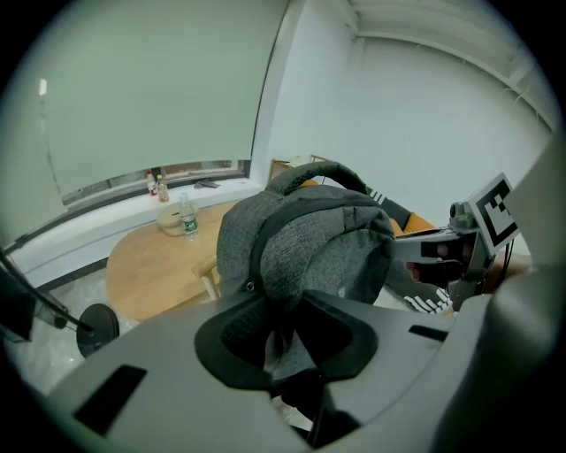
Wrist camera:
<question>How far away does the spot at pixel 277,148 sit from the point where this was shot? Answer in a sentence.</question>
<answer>I'd say 1.32 m.</answer>
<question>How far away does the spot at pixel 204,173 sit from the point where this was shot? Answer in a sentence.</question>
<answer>I'd say 1.37 m.</answer>
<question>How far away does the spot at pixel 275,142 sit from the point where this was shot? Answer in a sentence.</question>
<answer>I'd say 1.26 m.</answer>
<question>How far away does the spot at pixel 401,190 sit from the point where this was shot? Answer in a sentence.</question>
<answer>I'd say 1.46 m.</answer>
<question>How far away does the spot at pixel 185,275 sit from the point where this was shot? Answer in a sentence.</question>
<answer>I'd say 0.49 m.</answer>
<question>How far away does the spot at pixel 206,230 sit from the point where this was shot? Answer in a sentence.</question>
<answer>I'd say 0.73 m.</answer>
